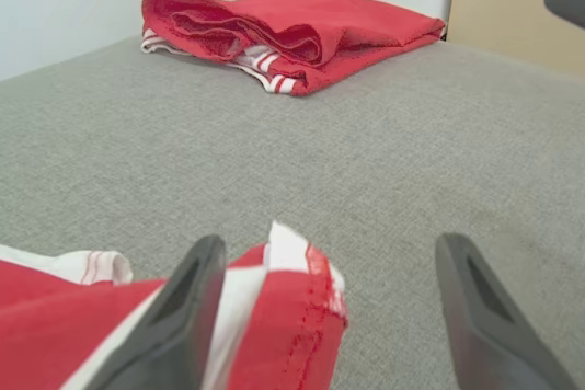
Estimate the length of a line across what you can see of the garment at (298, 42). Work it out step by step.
True size ≈ 23.0 cm
Opposite edges: (142, 37), (421, 46)
Apparent size = √((421 − 142)² + (46 − 37)²) = 279 px
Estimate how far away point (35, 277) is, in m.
0.200
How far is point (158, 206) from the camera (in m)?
0.253
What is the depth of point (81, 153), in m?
0.282
